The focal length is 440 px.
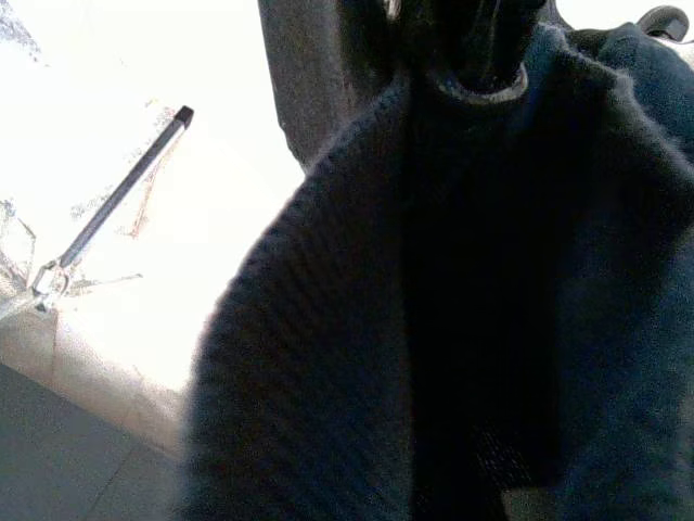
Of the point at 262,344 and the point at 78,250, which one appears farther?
the point at 78,250

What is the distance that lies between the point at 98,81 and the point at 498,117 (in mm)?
892

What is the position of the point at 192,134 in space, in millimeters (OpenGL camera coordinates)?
(-269, 212, -775)

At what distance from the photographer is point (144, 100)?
779mm

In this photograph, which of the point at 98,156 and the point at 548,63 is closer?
the point at 548,63

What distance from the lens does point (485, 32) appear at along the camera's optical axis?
2.24 inches

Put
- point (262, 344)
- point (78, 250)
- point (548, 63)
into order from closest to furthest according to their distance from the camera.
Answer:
point (262, 344)
point (548, 63)
point (78, 250)

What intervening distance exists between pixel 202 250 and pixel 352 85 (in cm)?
72.8

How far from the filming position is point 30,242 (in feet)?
2.405

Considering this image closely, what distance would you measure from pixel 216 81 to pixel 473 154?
0.860 m

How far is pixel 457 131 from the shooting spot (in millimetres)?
63

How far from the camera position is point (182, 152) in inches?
29.94

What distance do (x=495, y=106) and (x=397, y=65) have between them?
0.048 feet

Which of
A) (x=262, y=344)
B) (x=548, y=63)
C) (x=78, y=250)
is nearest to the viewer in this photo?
(x=262, y=344)

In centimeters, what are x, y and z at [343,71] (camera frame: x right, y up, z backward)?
(0.0, 2.7, -6.6)

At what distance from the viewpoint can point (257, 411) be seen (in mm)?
49

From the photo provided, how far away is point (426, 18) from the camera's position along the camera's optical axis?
2.33 inches

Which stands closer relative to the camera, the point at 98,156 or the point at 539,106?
the point at 539,106

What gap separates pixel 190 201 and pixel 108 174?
0.142 meters

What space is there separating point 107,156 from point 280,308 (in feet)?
2.656

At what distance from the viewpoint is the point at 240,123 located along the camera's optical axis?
80.2cm

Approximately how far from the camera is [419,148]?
0.067 m

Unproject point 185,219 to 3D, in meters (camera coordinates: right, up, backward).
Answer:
(-0.271, 0.059, -0.749)
